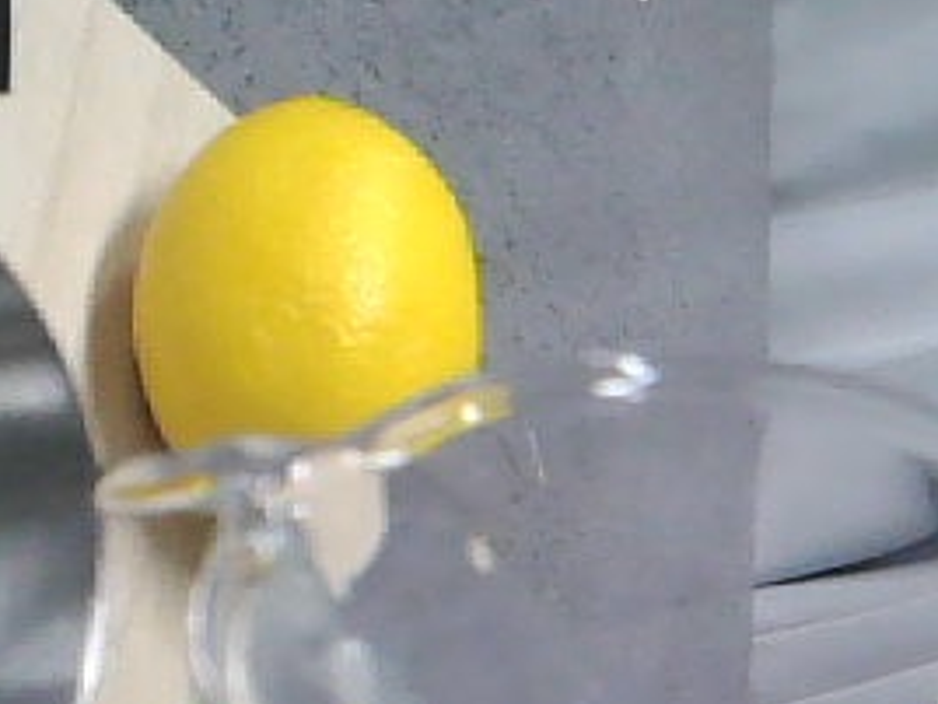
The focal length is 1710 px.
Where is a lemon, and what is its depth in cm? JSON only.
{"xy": [302, 267], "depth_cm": 30.7}
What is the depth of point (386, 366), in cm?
31.1
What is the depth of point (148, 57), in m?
0.357
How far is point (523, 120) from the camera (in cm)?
56.4
